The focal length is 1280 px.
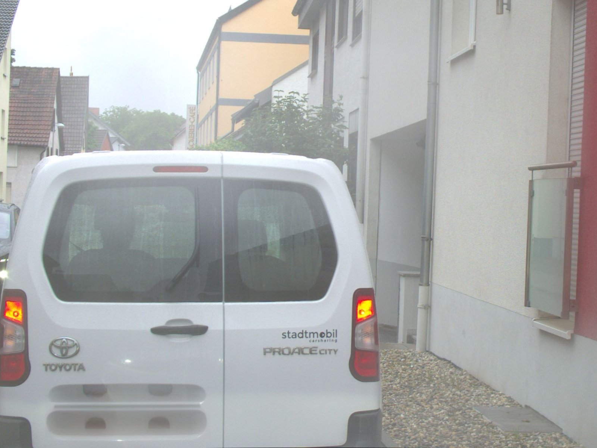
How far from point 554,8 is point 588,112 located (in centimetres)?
93

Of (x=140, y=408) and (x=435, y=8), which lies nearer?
(x=140, y=408)

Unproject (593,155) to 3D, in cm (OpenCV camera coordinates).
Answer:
(196, -45, 846)

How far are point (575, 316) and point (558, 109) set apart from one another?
1755 mm

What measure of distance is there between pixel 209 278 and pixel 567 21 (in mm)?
4771

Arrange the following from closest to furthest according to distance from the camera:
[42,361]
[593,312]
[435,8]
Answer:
[42,361], [593,312], [435,8]

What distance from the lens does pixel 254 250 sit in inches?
219

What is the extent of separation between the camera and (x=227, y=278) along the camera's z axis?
5.56 metres

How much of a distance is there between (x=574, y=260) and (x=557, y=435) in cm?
120

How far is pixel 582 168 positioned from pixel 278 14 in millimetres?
46672

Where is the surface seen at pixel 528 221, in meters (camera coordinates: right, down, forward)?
(1.83, -0.02, 10.19)

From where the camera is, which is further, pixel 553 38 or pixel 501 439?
pixel 553 38

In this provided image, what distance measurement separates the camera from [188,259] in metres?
5.50

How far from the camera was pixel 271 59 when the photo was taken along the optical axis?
54254mm

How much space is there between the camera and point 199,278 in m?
5.54

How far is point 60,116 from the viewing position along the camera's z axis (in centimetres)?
7792

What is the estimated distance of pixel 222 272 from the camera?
18.1 ft

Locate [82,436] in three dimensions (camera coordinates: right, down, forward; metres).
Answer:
(-0.92, 0.90, 5.48)

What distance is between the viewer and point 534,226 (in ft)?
32.9

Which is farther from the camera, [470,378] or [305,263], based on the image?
[470,378]

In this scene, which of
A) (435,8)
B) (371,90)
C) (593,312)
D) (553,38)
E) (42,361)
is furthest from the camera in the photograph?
(371,90)

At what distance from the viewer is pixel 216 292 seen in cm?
554

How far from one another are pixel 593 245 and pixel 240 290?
3.59 m
